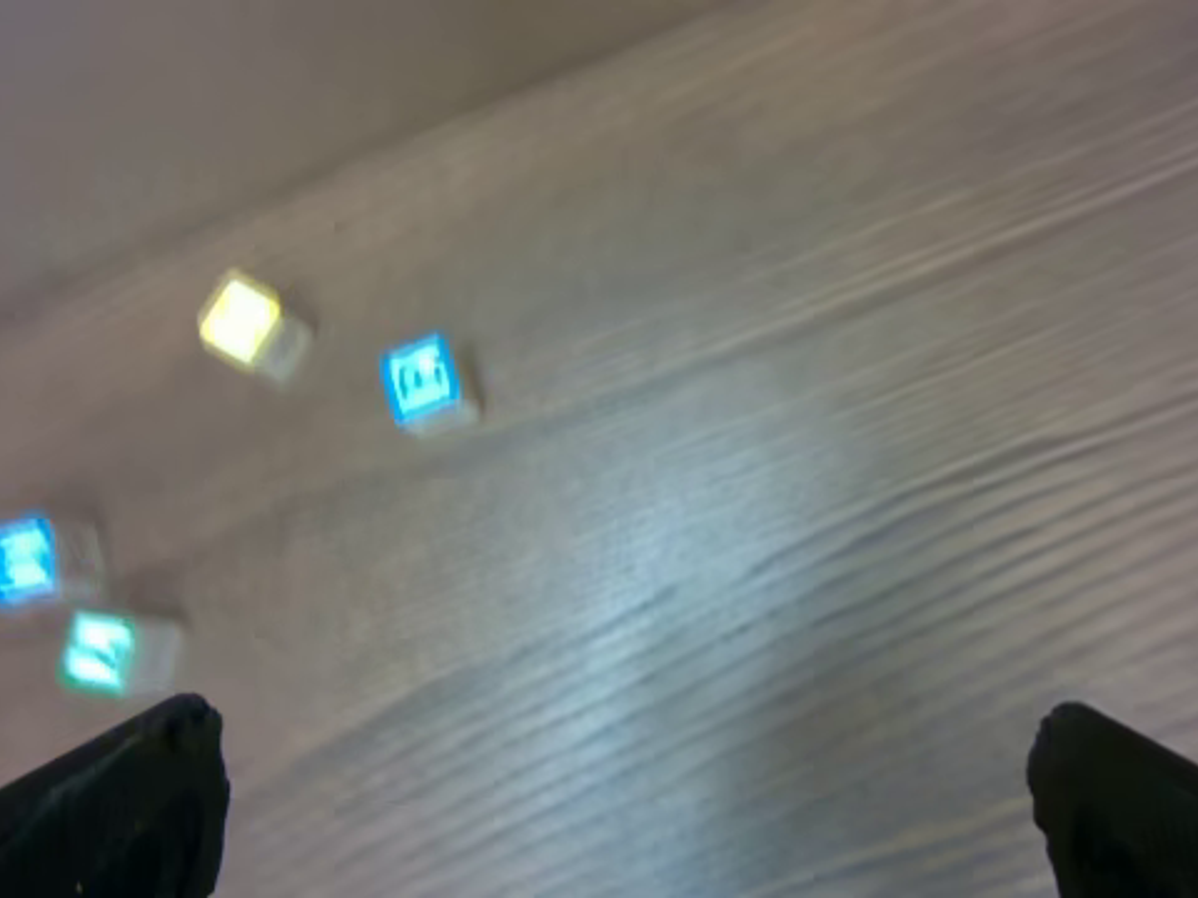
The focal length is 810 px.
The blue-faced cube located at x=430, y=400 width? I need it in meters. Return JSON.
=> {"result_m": 0.031}
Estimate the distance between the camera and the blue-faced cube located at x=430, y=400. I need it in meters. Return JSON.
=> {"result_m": 0.340}
